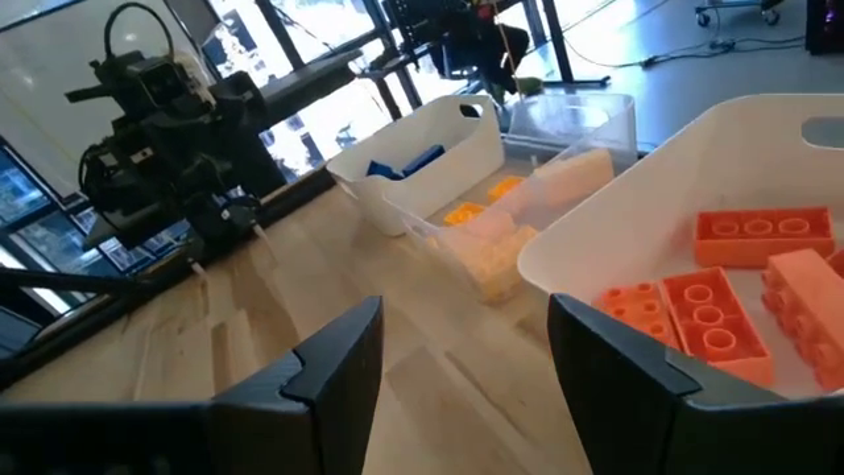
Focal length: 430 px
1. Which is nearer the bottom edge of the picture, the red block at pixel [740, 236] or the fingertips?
The fingertips.
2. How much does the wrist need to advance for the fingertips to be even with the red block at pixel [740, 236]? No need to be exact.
146 millimeters.
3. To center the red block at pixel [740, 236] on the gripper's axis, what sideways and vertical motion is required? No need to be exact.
Right by 179 millimeters and down by 34 millimeters.
